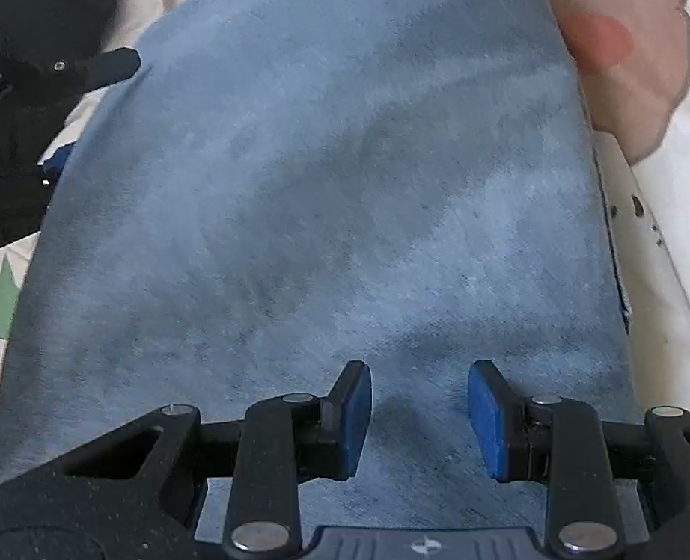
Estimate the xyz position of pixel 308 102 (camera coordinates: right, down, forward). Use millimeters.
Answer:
(-14, -62, 188)

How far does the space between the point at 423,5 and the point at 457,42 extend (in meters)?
0.020

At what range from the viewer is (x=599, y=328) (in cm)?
13.7

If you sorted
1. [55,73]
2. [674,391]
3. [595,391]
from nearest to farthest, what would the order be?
[595,391], [674,391], [55,73]

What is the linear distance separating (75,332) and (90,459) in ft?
0.422

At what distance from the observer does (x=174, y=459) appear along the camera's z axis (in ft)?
0.251

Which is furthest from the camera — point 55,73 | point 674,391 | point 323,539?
point 55,73

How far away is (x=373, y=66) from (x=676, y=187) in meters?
0.124

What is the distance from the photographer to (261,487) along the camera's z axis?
70 millimetres

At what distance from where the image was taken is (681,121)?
18.6cm

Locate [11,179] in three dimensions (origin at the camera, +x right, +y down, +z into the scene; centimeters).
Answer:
(-16.8, -4.7, 23.5)

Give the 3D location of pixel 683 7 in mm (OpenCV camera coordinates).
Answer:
(152, -126, 195)

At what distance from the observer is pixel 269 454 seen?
0.078 meters

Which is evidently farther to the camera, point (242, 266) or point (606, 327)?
point (242, 266)

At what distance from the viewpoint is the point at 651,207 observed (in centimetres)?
18.5

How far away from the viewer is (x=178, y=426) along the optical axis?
3.38 inches

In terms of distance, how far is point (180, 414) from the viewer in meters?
0.090

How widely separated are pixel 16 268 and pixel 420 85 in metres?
0.332

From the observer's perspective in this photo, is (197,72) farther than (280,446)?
Yes

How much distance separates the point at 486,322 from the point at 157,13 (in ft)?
1.174

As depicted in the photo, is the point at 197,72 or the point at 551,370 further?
the point at 197,72

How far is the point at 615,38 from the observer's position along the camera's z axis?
20.8 centimetres

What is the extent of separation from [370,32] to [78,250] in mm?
139
